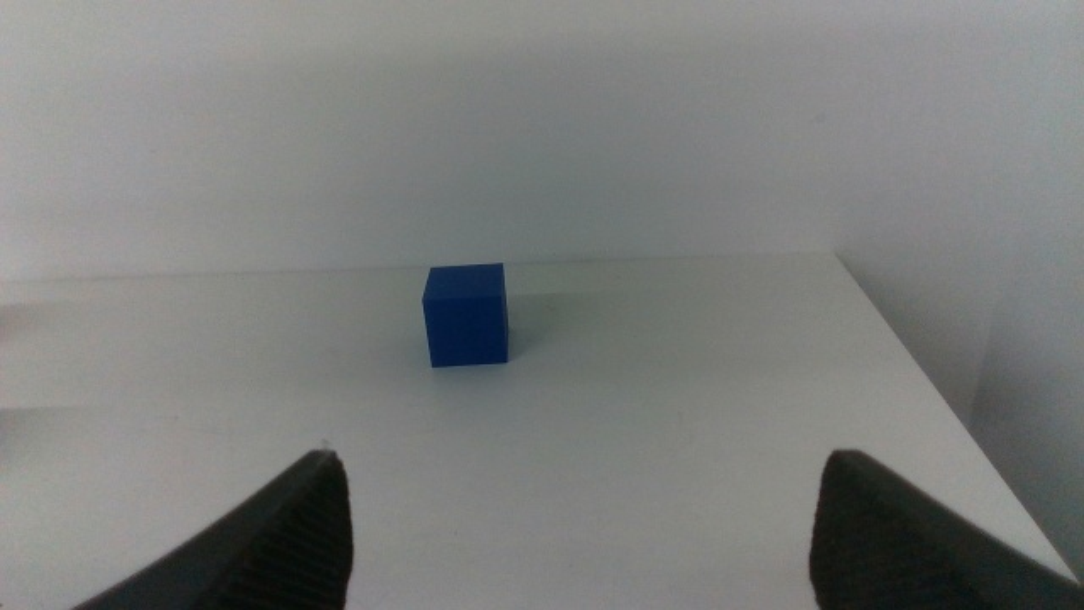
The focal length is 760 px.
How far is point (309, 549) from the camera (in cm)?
10.0
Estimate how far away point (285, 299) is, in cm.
61.0
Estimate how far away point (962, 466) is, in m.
0.403
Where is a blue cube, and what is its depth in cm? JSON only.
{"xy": [464, 302], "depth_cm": 48.3}
